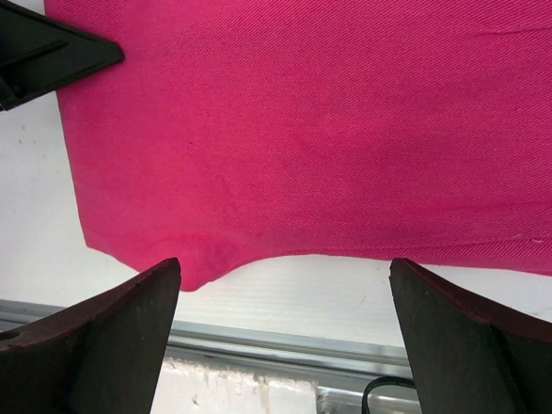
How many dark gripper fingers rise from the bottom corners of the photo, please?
Two

Say the depth of the point at (97, 301). [inches] Leave out the unit.
4

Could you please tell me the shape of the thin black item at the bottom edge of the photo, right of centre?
A curved loop

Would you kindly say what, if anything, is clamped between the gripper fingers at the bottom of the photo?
Nothing, they're apart

